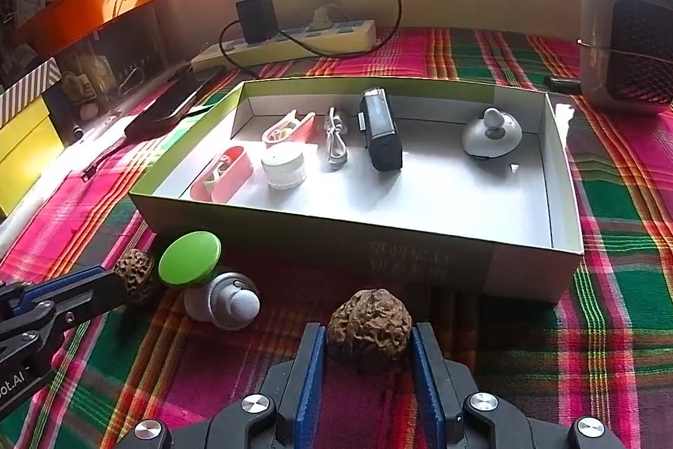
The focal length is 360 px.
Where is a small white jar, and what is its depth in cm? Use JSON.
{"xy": [283, 161], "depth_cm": 20.8}
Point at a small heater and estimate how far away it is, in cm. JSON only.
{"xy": [631, 43], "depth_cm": 20.4}
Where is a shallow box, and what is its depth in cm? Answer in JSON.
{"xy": [498, 228], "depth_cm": 18.1}
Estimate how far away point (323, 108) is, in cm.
26.9
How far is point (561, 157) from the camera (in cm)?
16.9
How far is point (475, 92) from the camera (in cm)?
22.6
